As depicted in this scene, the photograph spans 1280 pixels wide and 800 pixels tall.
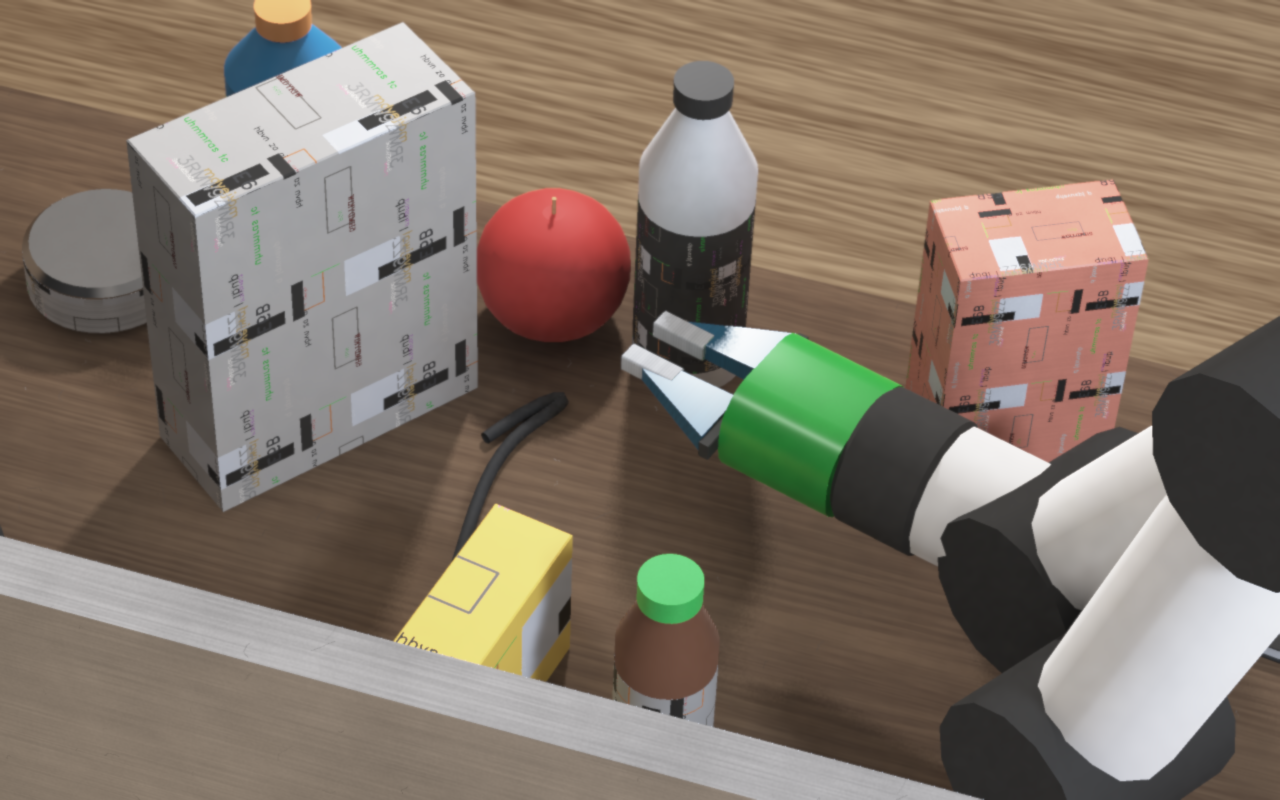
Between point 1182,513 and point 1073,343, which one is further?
point 1073,343

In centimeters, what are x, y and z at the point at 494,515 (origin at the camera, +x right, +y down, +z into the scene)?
(-7.0, 5.5, 153.2)

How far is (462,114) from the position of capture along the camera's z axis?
1561mm

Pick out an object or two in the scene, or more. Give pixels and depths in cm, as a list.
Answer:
- box [309,262]: 156.1 cm

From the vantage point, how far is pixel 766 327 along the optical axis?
174.6 centimetres

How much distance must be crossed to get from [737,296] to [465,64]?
4.906 feet

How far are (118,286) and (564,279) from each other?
23.9cm

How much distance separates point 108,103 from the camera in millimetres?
3070

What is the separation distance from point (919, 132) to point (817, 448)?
1608 mm

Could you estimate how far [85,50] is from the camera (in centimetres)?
312.3

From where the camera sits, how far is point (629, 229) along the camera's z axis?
9.752 feet

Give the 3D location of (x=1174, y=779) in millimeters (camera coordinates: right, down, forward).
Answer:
(231, 164, 1386)

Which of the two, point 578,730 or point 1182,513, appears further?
point 1182,513

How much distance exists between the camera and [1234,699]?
1578mm

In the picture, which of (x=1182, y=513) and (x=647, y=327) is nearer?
(x=1182, y=513)

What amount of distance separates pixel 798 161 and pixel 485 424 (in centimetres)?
139.5

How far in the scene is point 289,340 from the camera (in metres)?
1.588

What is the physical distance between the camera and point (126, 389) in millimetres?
1699
